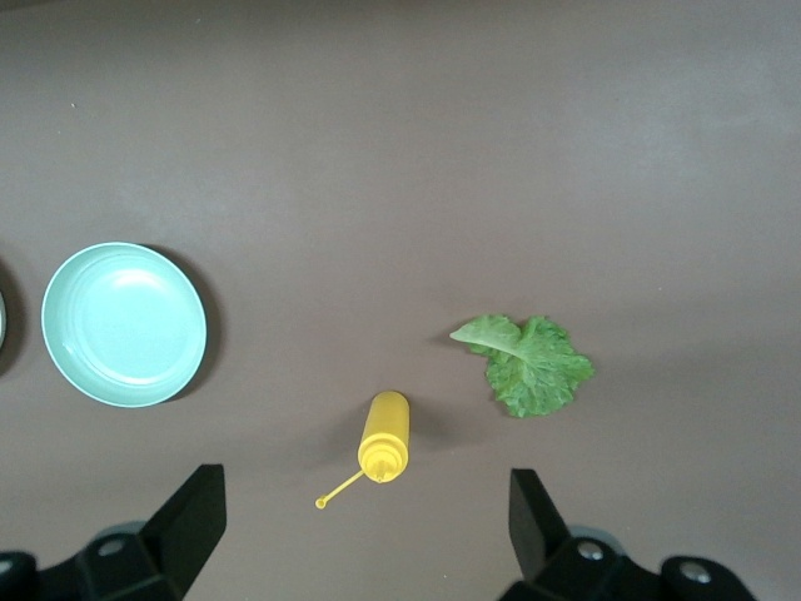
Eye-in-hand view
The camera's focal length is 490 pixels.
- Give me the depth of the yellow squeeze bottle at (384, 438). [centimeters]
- 45.4 cm
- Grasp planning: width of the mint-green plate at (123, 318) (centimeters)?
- 19.7 cm
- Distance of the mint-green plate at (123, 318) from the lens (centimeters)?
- 58.5 cm
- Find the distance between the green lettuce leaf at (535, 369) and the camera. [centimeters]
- 56.1 cm
